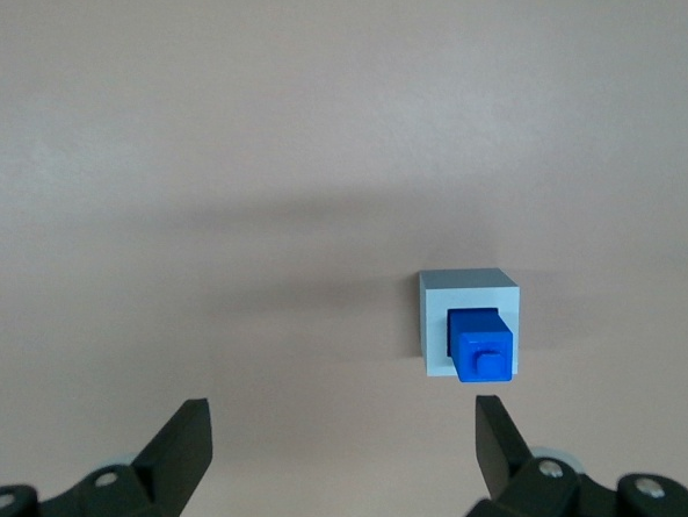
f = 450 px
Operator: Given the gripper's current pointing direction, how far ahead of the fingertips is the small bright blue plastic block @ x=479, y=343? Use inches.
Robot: 8.6
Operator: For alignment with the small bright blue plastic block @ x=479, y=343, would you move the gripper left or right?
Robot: right
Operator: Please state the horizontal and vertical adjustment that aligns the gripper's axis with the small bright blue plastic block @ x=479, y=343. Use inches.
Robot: right 3.8, then down 2.5
